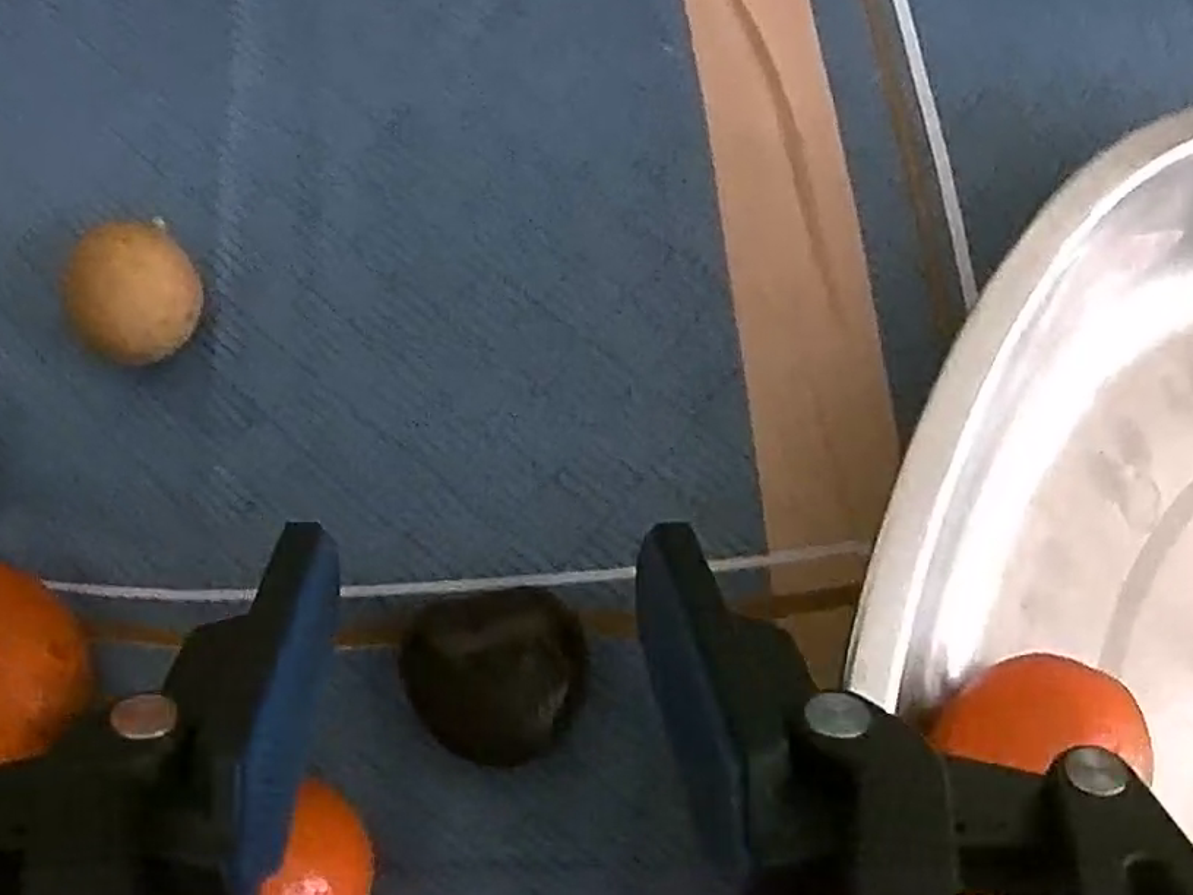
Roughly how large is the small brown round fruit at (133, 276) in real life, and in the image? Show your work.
Real size ≈ 2.6 cm
Edge pixels: (133, 221), (133, 366)
Apparent size = 366 - 221 = 145 px
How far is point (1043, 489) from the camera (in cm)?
13.7
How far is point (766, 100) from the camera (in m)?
0.166
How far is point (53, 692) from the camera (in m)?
0.125
